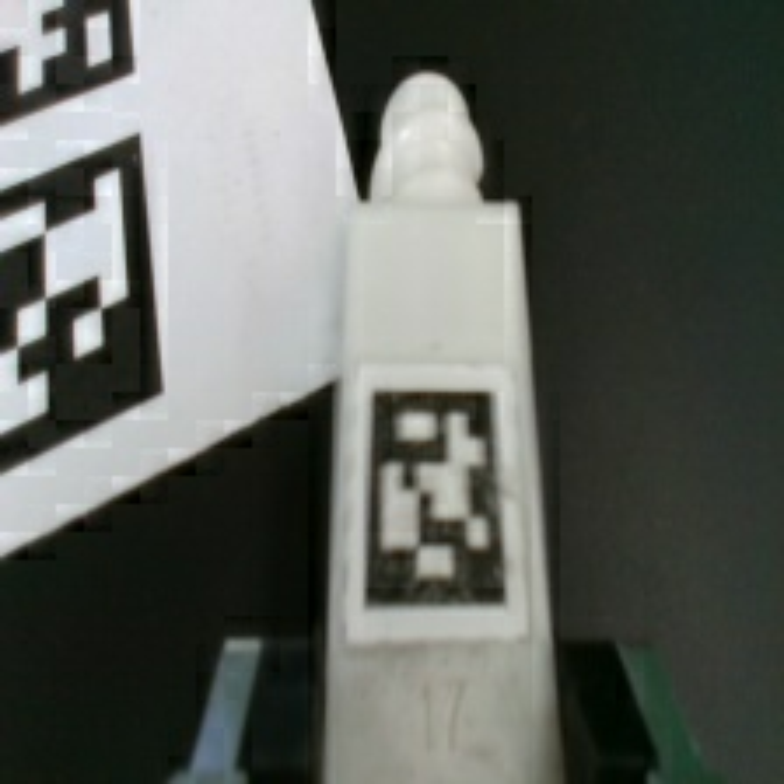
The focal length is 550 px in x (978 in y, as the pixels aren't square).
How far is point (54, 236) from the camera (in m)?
0.133
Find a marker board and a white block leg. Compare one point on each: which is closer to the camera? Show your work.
Marker board: at (141, 281), depth ≈ 12.9 cm
White block leg: at (439, 351), depth ≈ 7.9 cm
Comparison: 7.9 < 12.9
Closer: white block leg
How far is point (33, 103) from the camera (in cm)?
14.7
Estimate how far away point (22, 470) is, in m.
0.114
